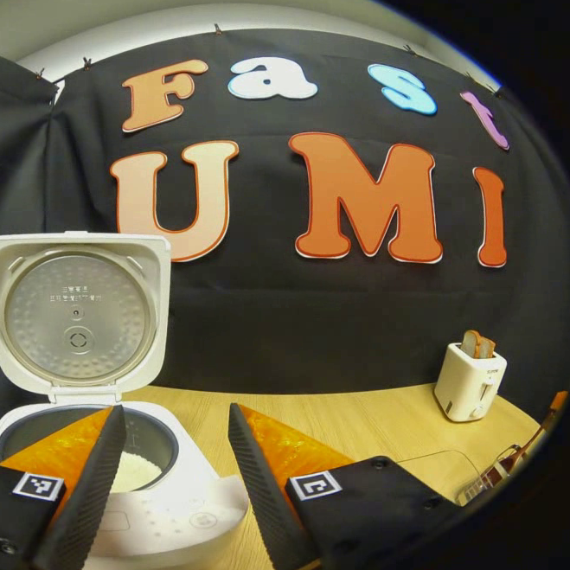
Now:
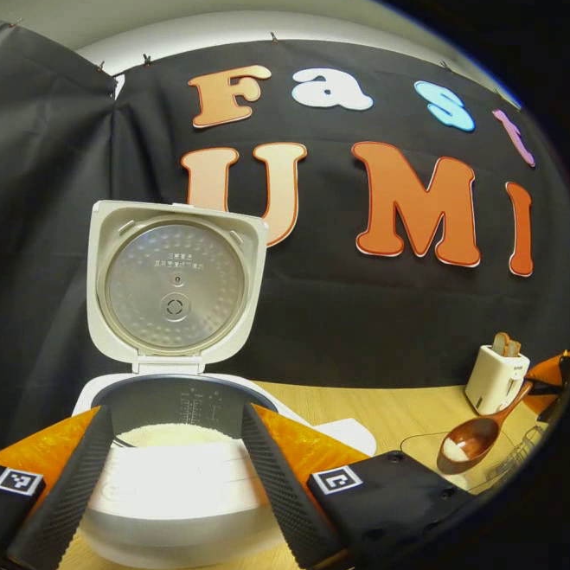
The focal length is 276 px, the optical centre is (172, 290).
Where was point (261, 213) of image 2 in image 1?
[189, 221]
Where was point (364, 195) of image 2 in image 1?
[304, 193]
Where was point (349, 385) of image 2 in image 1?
[302, 392]
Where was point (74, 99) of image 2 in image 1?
[8, 112]
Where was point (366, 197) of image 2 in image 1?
[305, 195]
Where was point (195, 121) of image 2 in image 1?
[125, 125]
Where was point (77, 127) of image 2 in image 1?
[9, 141]
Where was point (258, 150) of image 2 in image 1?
[186, 152]
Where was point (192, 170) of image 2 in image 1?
[120, 179]
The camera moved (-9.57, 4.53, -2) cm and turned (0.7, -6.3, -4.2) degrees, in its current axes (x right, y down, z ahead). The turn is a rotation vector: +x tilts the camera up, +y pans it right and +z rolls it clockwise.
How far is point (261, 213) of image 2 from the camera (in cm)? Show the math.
Match in image 1: (189, 221)
Lens distortion: too large to triangulate
Estimated depth ≈ 63.3 cm
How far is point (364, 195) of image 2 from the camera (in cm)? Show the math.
Match in image 1: (304, 193)
Lens distortion: too large to triangulate
Estimated depth ≈ 49.2 cm
